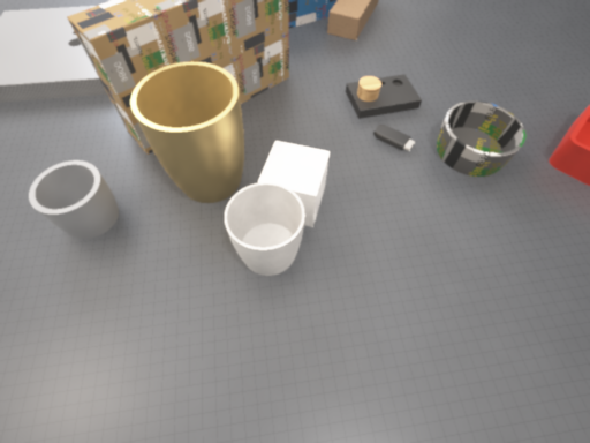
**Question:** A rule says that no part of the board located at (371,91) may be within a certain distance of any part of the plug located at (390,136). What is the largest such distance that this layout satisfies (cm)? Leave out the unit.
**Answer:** 2.1

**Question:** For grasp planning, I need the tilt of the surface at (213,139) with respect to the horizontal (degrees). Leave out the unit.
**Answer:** 89

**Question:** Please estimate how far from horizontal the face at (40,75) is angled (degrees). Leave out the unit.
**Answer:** 0

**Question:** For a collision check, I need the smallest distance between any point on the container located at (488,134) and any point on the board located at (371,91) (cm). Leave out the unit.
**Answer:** 4.2

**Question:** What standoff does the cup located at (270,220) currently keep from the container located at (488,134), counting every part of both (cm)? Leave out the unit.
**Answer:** 17.4

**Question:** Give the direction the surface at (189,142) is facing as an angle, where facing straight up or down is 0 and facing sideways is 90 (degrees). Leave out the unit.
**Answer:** 90

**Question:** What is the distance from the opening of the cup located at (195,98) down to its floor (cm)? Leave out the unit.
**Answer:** 9.9

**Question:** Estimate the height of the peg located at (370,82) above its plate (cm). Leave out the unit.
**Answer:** 1.5

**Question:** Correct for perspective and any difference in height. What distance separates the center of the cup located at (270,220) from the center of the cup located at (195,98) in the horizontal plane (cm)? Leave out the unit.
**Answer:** 10.1

